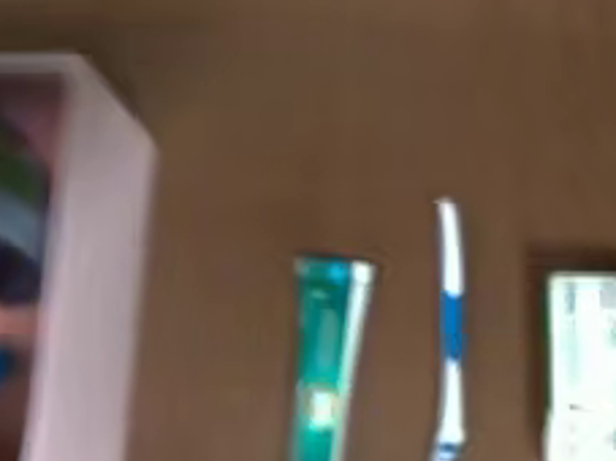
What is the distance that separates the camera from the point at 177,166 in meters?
0.472

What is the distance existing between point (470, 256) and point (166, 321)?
0.496 ft

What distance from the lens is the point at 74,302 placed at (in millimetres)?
382

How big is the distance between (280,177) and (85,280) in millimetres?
115

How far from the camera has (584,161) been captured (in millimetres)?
434

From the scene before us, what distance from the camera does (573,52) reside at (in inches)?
17.83

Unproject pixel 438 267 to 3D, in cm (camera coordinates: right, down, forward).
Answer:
(6.5, 1.8, 43.2)

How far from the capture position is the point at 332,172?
0.457m

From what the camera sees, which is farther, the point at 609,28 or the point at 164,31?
the point at 164,31

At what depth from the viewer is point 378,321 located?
43.0 centimetres

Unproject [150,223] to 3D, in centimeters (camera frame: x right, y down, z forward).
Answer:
(-7.6, -0.4, 46.5)

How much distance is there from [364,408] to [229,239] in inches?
4.27

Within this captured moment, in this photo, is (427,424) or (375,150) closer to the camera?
(427,424)

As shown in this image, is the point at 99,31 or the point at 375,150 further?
the point at 99,31

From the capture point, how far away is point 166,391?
1.437ft

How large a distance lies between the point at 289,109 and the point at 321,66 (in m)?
0.030

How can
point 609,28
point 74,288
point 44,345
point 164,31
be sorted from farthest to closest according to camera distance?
1. point 164,31
2. point 609,28
3. point 74,288
4. point 44,345

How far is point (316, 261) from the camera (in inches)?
17.42

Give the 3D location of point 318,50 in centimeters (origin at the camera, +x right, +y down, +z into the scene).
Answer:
(0.8, -9.7, 47.9)

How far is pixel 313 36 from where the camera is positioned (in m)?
0.481

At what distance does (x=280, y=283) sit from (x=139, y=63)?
5.78 inches

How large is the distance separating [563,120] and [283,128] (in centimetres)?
14.6

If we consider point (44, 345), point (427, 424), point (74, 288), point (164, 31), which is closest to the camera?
point (44, 345)
